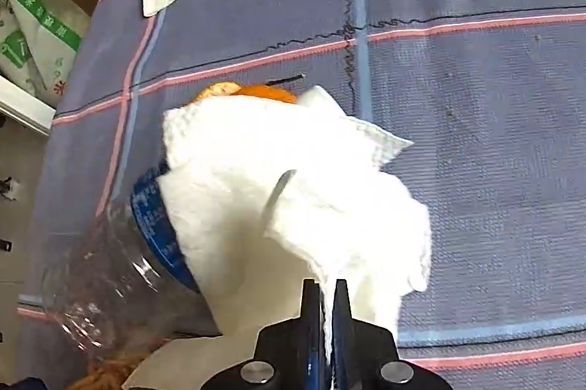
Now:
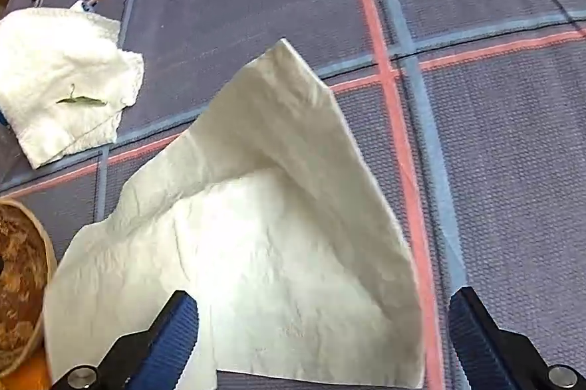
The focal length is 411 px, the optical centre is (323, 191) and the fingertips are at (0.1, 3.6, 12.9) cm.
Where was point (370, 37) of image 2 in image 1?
out of view
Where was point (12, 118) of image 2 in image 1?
[205, 281]
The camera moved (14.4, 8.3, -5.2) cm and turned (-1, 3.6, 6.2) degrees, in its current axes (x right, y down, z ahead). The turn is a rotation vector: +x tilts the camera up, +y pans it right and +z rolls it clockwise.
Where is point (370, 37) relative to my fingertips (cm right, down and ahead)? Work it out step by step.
Same point in image 1: out of view, so can't triangulate
Estimated depth ≈ 17.9 cm
Right of the camera ≈ 2.1 cm
Down from the camera ≈ -7.1 cm
From the fingertips = (right, down, depth) - fingertips = (2.1, -7.1, 17.9) - (0.1, 3.6, 12.9) = (2.0, -10.7, 5.0) cm
Would closing now pinch that exact spot? no
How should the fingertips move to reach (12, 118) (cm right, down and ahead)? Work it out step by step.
Same point in image 1: (205, 281)
Lens distortion: too large to triangulate
Estimated depth ≈ 19.5 cm
Right of the camera ≈ -19.1 cm
Down from the camera ≈ -4.5 cm
From the fingertips = (right, down, depth) - fingertips = (-19.1, -4.5, 19.5) - (0.1, 3.6, 12.9) = (-19.2, -8.1, 6.6) cm
Would closing now pinch that exact spot? no
